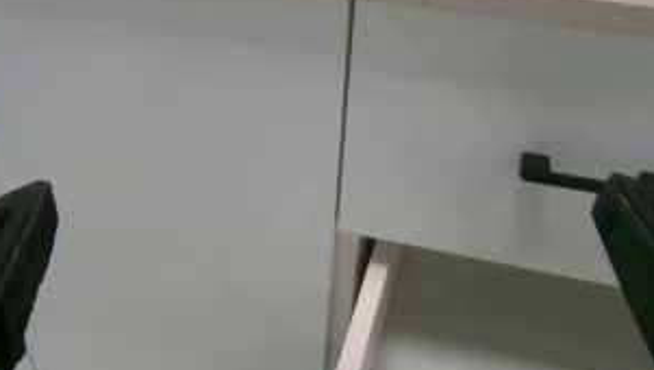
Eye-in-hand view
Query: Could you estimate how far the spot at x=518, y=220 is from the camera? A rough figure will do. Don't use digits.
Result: Fifty-eight centimetres
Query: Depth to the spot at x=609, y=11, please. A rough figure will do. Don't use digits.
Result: Forty-five centimetres
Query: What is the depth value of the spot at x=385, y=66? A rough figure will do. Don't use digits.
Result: Fifty-three centimetres
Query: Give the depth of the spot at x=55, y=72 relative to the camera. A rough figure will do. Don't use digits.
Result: Sixty centimetres
